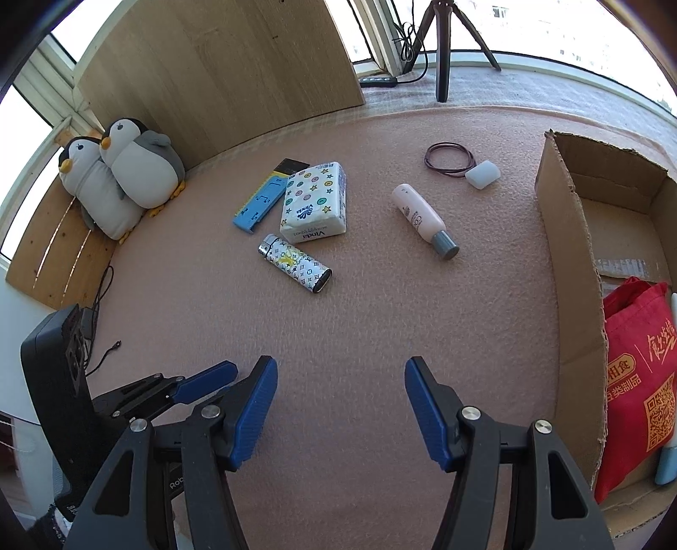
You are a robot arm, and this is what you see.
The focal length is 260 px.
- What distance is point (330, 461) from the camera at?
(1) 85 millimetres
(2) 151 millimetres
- 2
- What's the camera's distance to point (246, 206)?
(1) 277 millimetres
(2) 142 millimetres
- 1
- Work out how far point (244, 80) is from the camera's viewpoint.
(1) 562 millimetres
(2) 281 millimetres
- 2
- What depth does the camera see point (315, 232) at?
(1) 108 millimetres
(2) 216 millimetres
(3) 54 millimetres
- 2
